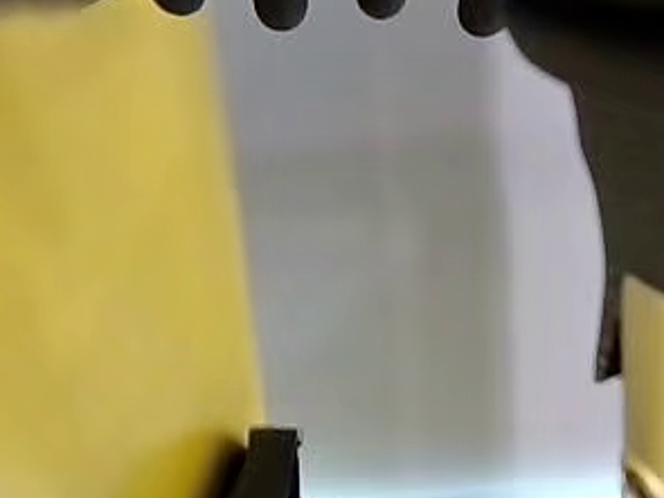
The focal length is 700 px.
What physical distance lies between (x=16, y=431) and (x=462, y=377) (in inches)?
26.64

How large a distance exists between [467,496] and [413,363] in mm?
179

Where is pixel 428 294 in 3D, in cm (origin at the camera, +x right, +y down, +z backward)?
(10.8, 4.9, -79.6)

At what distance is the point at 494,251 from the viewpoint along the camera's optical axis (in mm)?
780

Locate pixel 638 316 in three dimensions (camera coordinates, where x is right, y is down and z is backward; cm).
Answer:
(3.2, 0.7, -7.5)

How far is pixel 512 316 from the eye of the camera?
80.1 centimetres

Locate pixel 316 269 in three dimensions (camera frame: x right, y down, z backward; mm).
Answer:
(-18, 22, -793)

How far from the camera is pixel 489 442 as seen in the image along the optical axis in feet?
2.77

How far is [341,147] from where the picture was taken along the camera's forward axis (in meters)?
0.75

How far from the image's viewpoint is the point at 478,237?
77.6cm

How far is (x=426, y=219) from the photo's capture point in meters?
0.77

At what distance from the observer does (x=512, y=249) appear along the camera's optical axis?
2.554ft

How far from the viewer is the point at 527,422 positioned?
83.7 cm

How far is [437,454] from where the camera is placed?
852 mm
